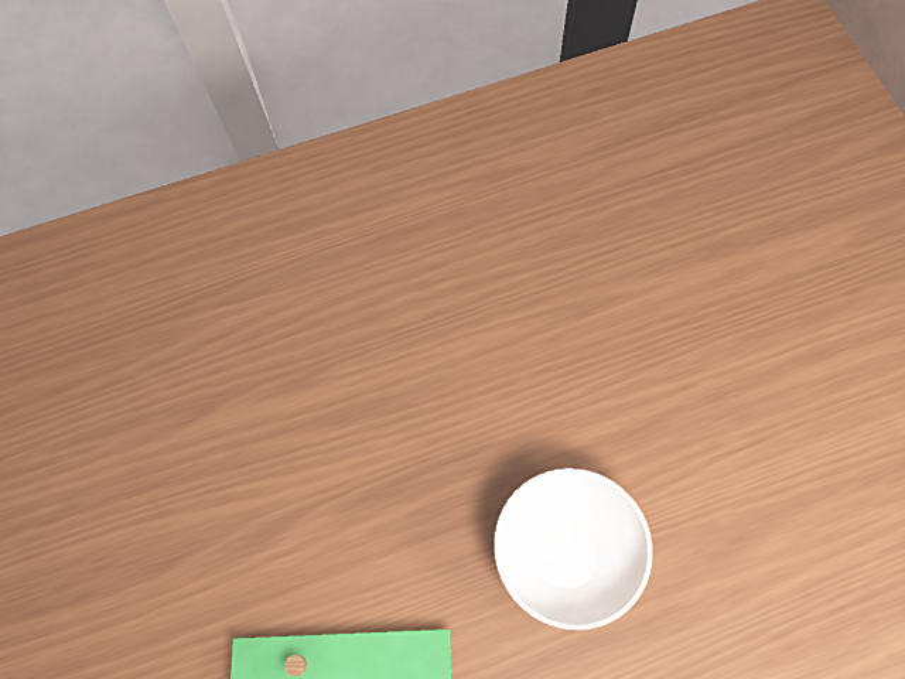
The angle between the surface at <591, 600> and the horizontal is 47 degrees.
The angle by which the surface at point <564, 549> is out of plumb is 90 degrees.
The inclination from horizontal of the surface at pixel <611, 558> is 42 degrees.
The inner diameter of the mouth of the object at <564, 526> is 5 inches.
